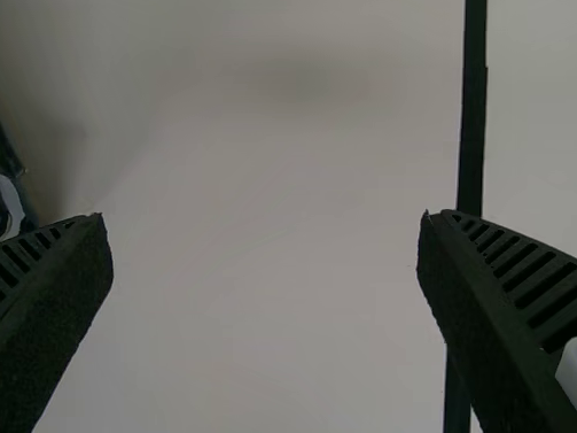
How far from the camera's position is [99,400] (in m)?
0.36

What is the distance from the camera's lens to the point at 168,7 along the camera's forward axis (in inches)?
16.59

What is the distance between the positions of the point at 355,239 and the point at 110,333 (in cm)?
21.2

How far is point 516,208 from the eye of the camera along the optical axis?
1.082 feet

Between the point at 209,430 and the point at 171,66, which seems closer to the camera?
the point at 209,430

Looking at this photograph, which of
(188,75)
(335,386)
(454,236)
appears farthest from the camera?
(188,75)

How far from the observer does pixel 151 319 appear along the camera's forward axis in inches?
14.48

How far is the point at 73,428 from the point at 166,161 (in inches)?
8.91

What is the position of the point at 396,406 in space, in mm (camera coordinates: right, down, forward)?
(76, 133, 322)

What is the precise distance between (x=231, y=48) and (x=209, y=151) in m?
0.10

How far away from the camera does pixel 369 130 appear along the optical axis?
362 mm

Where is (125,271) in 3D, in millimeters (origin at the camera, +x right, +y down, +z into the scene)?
(-136, 46, 380)

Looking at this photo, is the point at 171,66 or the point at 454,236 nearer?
the point at 454,236

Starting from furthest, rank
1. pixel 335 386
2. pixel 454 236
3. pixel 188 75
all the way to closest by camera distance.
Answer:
pixel 188 75 → pixel 335 386 → pixel 454 236

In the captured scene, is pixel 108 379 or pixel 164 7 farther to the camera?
pixel 164 7

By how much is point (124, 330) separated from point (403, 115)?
28.4 centimetres

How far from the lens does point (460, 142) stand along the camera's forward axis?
0.35 meters

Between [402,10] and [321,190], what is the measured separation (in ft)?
0.56

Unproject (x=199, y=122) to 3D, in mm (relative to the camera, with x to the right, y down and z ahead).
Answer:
(-78, -82, 392)

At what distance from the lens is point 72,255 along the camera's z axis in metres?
0.10

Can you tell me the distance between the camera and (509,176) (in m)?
0.34

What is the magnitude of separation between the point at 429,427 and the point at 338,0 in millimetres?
349

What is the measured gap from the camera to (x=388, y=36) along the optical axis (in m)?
0.37
